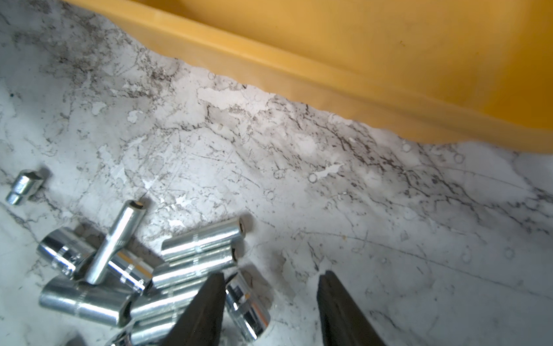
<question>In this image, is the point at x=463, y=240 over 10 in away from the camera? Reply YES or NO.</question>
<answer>NO.</answer>
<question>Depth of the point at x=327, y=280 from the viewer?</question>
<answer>0.093 m.</answer>
